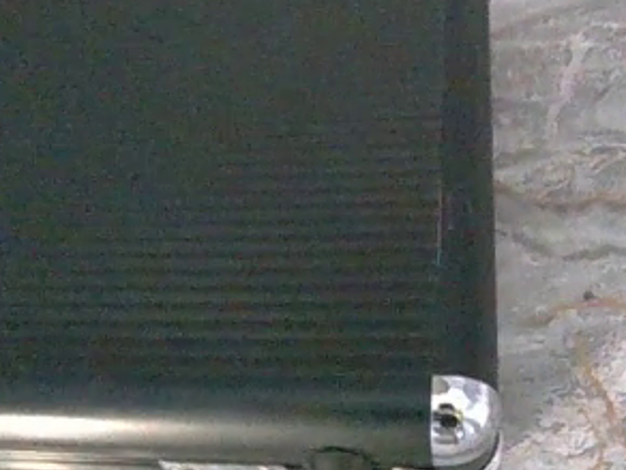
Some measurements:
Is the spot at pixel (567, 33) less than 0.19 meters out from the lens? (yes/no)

no

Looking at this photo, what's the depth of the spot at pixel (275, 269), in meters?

0.214 meters

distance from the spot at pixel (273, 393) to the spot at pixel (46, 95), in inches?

5.0 inches

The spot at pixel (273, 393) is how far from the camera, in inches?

7.7 inches

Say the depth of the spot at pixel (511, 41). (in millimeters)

334 millimeters

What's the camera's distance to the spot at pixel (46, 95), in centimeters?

26.4 centimeters

